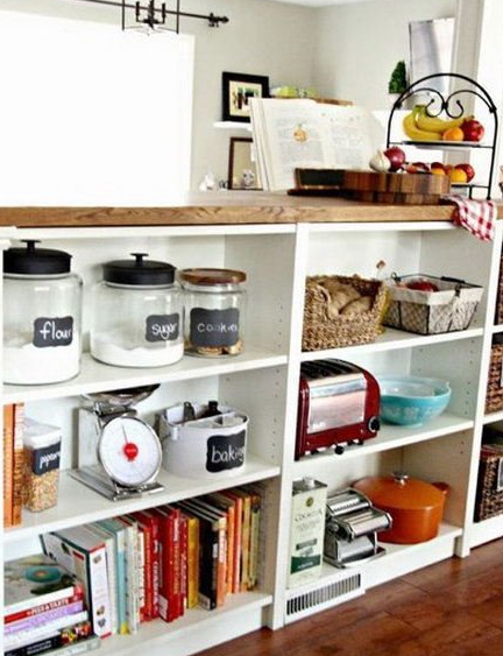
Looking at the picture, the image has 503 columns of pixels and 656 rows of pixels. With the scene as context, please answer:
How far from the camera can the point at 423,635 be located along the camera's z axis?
2547mm

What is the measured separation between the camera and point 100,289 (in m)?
2.25

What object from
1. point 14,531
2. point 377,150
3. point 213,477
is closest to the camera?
point 14,531

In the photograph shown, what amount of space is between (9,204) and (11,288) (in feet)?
0.88

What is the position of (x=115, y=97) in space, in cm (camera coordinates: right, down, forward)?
(-103, -174, 718)

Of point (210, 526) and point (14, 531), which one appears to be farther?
point (210, 526)

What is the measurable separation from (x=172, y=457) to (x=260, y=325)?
0.41 meters

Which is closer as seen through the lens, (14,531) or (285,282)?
(14,531)

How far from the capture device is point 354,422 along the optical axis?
2.62 m

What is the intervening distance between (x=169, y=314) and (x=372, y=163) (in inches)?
36.8

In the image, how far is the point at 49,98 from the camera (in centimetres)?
686

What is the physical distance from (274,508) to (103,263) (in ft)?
2.53

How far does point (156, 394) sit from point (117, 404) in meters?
0.20

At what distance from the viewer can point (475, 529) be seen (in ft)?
10.2

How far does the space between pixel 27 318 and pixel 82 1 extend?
5158 millimetres

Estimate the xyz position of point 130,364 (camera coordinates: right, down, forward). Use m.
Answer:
(-0.28, 0.08, 2.16)

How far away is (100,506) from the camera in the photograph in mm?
2124

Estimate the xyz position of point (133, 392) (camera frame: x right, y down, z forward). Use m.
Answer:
(-0.29, 0.16, 2.30)

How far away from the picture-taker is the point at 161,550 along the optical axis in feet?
7.49

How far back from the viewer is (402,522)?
287 cm

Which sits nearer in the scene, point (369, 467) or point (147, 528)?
point (147, 528)

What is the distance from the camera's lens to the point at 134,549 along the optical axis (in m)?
2.23

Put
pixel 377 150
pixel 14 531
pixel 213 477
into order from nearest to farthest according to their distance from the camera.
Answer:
pixel 14 531 < pixel 213 477 < pixel 377 150
